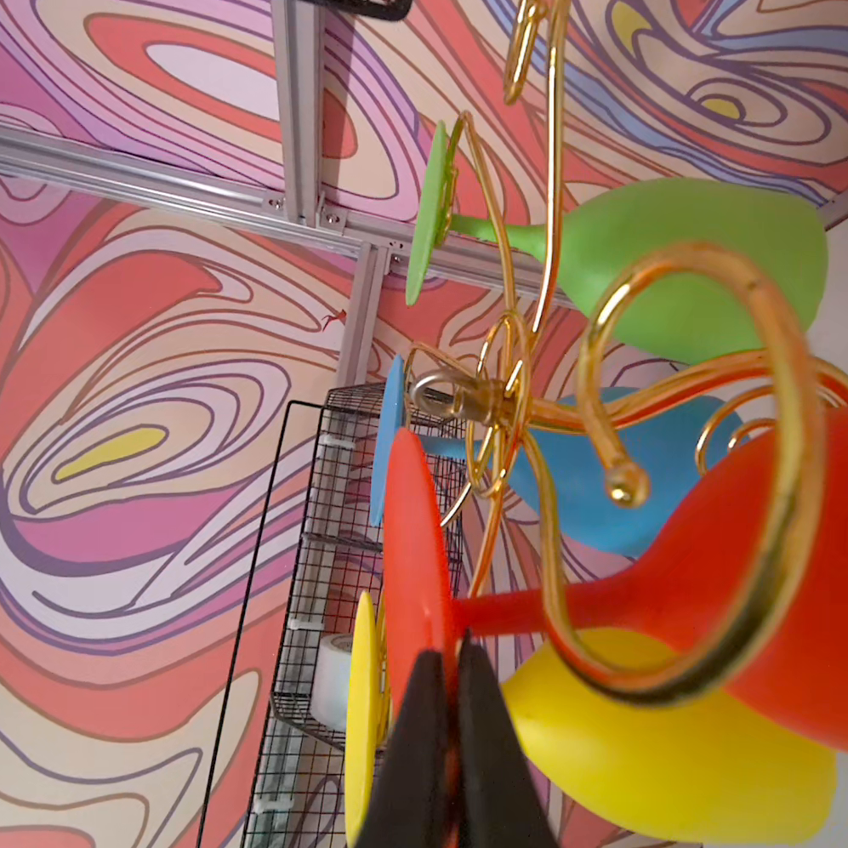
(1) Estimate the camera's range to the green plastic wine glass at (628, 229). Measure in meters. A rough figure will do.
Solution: 0.24
